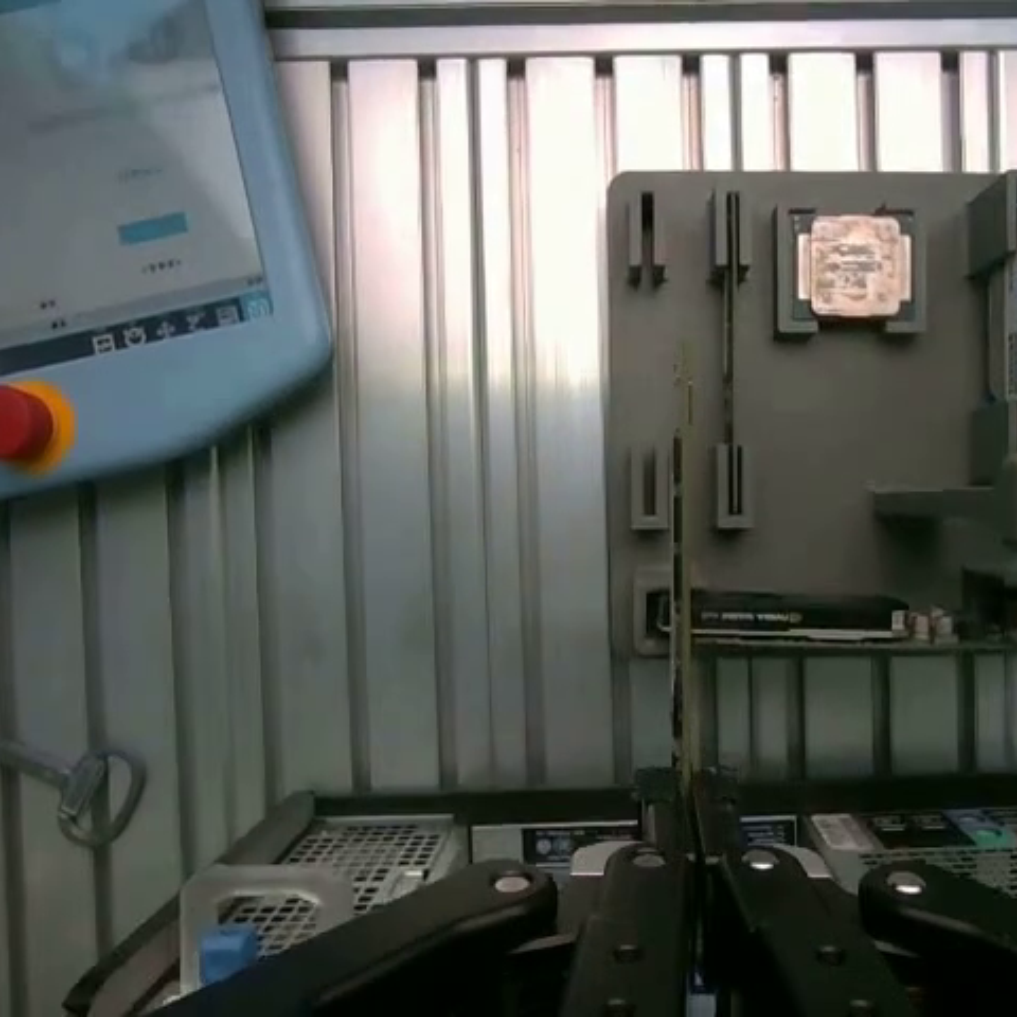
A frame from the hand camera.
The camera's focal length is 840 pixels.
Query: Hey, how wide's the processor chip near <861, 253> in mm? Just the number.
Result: 44
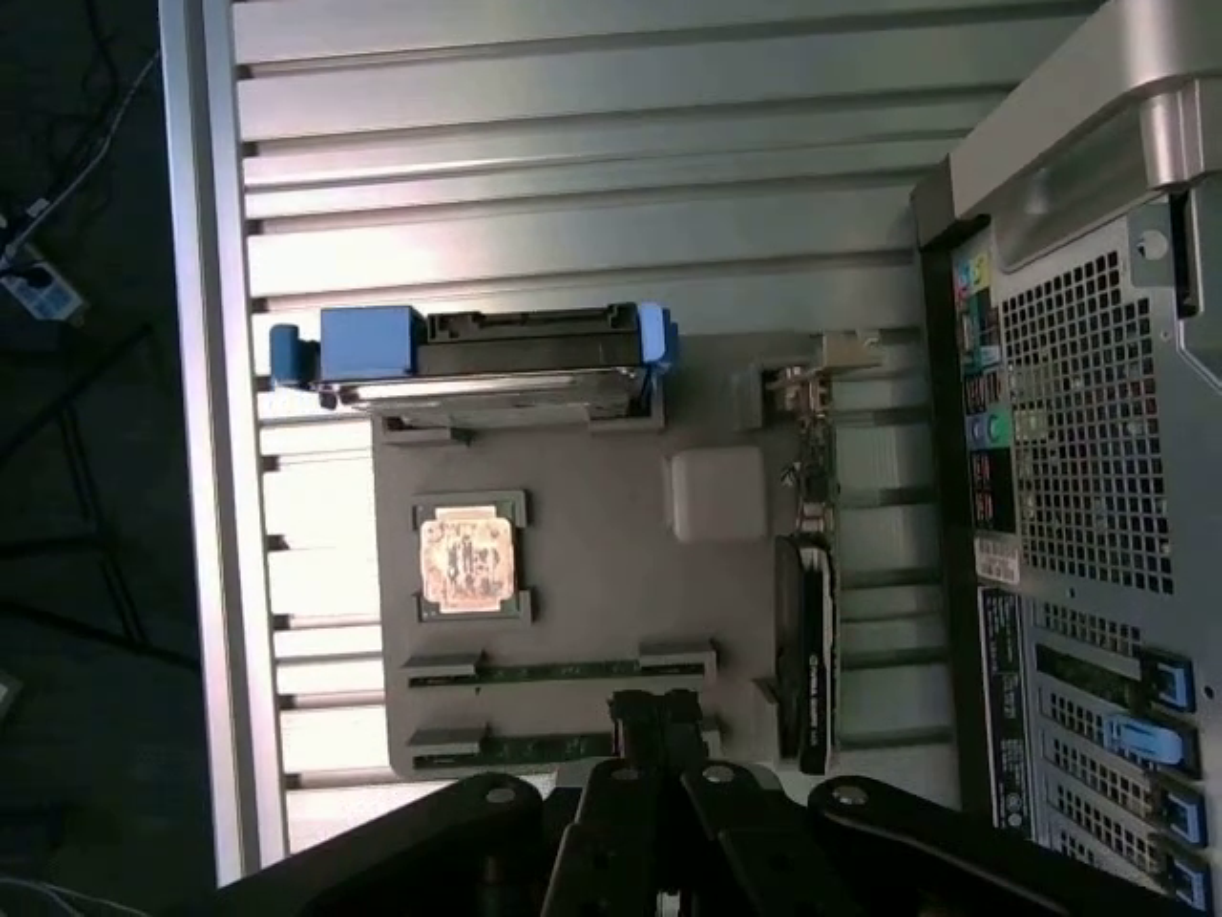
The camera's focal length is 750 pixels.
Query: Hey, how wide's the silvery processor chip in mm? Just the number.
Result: 44
